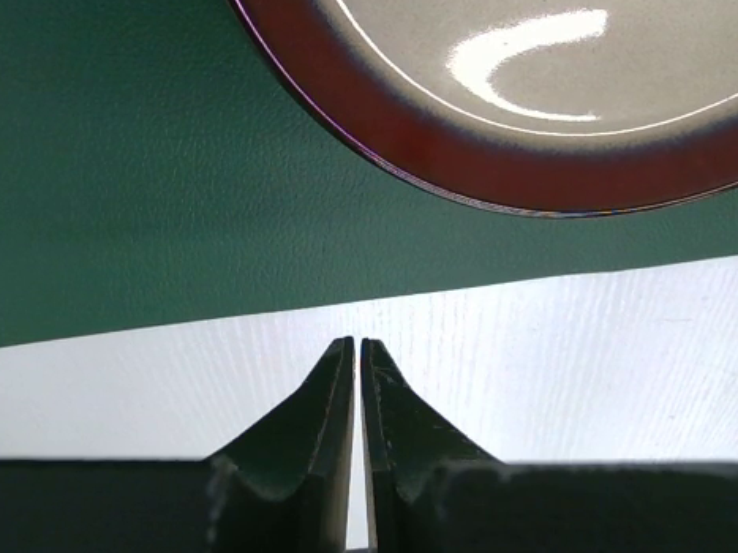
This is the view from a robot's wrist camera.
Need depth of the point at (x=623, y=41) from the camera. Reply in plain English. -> In camera coordinates, the point at (x=623, y=41) has a depth of 15.4 centimeters.
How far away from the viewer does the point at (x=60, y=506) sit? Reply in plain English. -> The point at (x=60, y=506) sits 3.2 centimeters from the camera.
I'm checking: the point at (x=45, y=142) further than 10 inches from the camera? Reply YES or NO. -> NO
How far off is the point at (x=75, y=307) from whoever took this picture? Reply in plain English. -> From the viewpoint of this photo, the point at (x=75, y=307) is 21.0 centimeters away.
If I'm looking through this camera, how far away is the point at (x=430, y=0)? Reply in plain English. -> Relative to the camera, the point at (x=430, y=0) sits at a depth of 14.4 centimeters.
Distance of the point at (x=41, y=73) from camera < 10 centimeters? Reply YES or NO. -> NO
